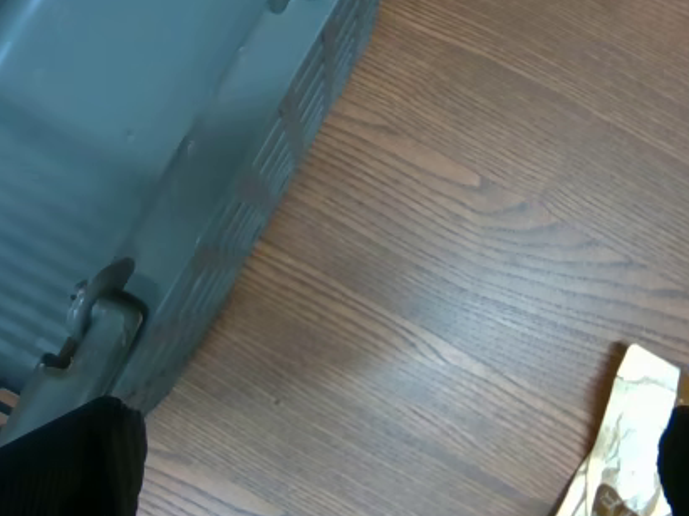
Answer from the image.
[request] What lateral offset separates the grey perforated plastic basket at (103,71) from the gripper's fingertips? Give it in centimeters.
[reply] 21.3 centimeters to the left
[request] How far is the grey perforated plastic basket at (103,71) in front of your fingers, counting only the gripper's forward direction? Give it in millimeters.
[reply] about 334 millimeters
